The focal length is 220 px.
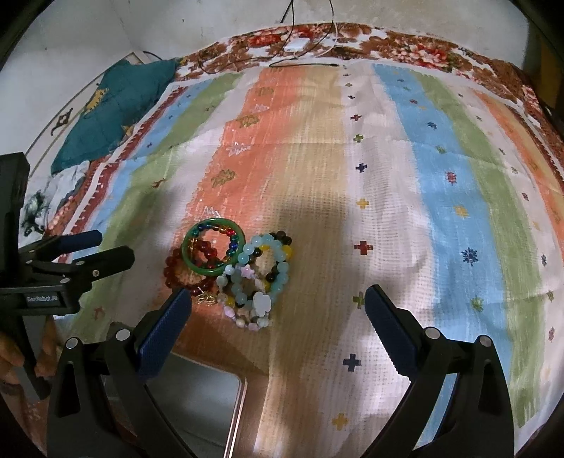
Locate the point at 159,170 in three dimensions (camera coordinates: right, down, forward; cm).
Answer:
(-22.3, -11.2, 34.4)

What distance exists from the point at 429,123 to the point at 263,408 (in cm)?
46.1

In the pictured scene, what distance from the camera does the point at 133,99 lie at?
514 mm

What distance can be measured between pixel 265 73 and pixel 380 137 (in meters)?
0.40

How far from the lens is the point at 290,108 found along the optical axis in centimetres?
36.1

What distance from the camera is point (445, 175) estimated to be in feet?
0.74

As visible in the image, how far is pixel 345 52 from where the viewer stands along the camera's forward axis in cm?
49.3

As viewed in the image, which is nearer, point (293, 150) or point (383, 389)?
point (383, 389)

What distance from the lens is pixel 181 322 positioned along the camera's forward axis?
0.299 feet

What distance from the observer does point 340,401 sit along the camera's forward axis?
0.433ft

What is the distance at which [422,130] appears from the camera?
270 mm

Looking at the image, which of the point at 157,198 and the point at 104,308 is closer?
the point at 104,308

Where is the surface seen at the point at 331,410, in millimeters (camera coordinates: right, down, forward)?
(41, 148, 129)

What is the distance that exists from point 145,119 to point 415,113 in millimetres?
722

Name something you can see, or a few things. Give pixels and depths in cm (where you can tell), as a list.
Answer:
- dark red bead bracelet (183, 273)
- open metal tin (196, 397): 10.3 cm
- teal cloth (116, 103): 48.8 cm
- pale blue bead bracelet (268, 268)
- green bangle (212, 250)

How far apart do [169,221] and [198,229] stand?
69 mm

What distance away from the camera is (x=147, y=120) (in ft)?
1.68

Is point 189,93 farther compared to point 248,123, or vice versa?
point 189,93
